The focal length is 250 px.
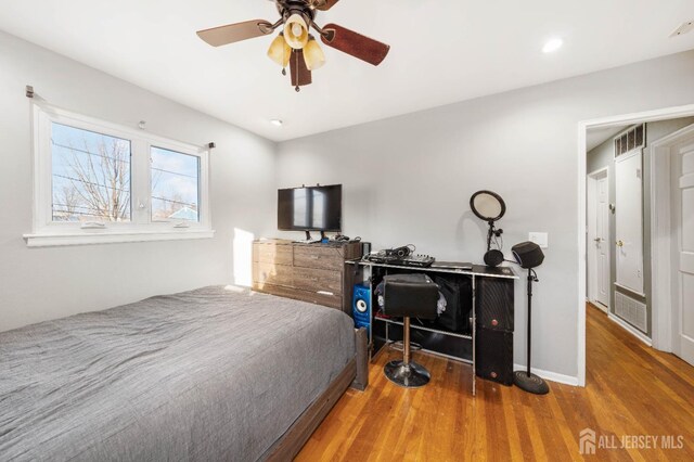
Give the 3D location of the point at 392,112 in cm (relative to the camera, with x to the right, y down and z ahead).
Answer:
(50, -133, 282)

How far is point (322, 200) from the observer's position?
3.02 m

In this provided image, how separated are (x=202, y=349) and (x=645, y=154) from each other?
14.3 feet

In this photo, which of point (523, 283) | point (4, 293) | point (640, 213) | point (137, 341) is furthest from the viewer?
point (640, 213)

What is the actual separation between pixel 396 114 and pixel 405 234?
1.37 meters

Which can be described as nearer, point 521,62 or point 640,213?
point 521,62

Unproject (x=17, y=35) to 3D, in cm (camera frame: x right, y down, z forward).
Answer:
(-221, -131, 169)

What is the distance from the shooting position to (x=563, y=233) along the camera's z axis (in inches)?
84.5

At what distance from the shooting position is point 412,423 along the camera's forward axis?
170 centimetres

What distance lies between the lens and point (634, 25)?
1.58m

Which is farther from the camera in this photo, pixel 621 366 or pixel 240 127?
pixel 240 127

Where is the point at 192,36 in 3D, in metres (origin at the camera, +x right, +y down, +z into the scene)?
(-1.04, -1.31, 1.70)

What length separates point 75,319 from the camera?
171 centimetres

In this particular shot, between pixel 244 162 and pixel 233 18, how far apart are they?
1.88m

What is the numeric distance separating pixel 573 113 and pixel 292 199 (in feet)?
9.52

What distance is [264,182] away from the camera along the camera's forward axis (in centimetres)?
357

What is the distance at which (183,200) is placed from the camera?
271 cm

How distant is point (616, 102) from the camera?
1992 mm

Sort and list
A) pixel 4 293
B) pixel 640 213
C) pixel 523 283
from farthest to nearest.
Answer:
pixel 640 213, pixel 523 283, pixel 4 293

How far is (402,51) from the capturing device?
71.9 inches

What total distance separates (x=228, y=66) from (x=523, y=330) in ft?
11.1

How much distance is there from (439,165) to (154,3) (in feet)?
8.17

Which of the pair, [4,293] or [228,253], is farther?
[228,253]
